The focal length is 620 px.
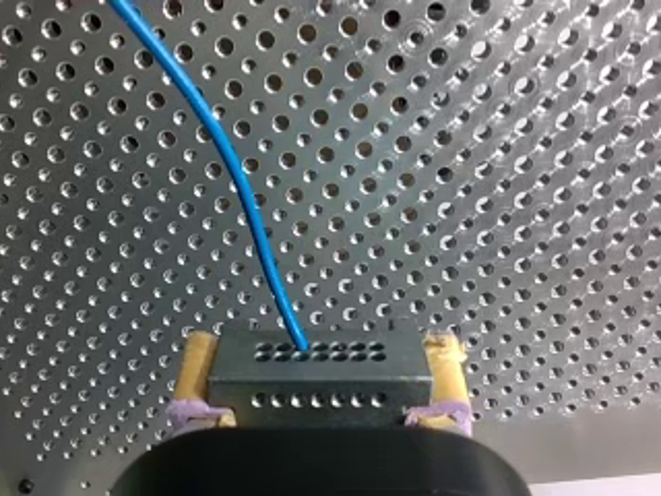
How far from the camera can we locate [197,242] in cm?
35.3

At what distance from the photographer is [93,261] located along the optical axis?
0.354 meters

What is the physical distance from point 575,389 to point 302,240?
200 mm

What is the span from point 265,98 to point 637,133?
0.187 metres

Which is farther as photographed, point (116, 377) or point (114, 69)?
point (116, 377)

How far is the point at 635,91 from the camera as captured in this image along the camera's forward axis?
311 millimetres

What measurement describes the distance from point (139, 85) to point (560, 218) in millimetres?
230

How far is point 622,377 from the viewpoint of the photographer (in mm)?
391

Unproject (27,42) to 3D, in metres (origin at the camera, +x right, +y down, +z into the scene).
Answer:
(-0.145, -0.098, 0.299)

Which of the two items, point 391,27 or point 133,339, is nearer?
point 391,27

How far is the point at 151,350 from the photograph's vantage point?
38.4cm

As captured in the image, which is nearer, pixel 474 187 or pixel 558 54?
pixel 558 54

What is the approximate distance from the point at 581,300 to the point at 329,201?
0.159m

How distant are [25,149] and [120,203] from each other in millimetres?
54

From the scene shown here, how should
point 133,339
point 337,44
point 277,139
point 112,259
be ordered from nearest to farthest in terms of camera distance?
point 337,44
point 277,139
point 112,259
point 133,339

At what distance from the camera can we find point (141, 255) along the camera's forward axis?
1.155 ft

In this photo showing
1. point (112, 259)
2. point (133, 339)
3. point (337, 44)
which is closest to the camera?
point (337, 44)

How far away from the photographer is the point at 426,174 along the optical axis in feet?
1.080

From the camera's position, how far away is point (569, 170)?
1.075 feet

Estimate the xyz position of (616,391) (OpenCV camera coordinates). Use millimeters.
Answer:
(181, 91, 399)

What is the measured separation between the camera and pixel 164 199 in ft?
1.107

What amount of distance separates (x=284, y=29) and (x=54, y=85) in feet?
0.385

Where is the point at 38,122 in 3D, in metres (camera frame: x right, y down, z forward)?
(-0.149, -0.064, 0.317)
